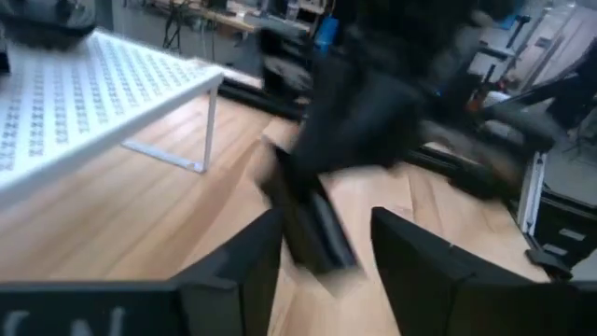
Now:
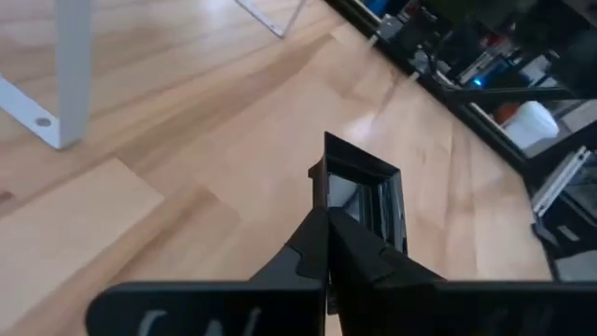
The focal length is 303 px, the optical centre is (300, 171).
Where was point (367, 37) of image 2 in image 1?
[298, 122]
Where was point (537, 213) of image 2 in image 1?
[527, 233]
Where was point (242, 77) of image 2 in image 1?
[162, 243]
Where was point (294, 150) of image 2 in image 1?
hidden
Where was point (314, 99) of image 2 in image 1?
hidden
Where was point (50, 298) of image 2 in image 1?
out of view
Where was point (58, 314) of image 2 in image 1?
out of view
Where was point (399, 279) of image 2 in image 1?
on the gripper
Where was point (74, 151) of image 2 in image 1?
out of view
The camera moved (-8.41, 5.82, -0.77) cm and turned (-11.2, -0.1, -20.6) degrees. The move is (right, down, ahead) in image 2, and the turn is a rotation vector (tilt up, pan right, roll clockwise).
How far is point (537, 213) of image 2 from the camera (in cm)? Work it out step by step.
Match in image 1: (527, 233)
Lens distortion: small
Corrected for the turn = (527, 233) rotated by (11.2, 0.1, 20.6) degrees = (493, 246)
Shift in x = 493 - 537 = -44 px
Pixels from centre = 493 - 300 = 193 px
Depth = (focal length · move right - pixels from centre · move ahead) / shift = (303 · (-8.41) - 193 · (-0.77)) / (-44) = (-2548.23 - (-148.61)) / (-44) = -2399.62 / (-44) = 54.5 cm
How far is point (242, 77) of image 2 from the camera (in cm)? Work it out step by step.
Match in image 1: (162, 243)
Lens distortion: small
Corrected for the turn = (162, 243) rotated by (11.2, 0.1, 20.6) degrees = (158, 132)
Shift in x = 158 - 242 = -84 px
Pixels from centre = 158 - 300 = -142 px
Depth = (focal length · move right - pixels from centre · move ahead) / shift = (303 · (-8.41) - (-142) · (-0.77)) / (-84) = (-2548.23 - 109.34) / (-84) = -2657.57 / (-84) = 31.6 cm
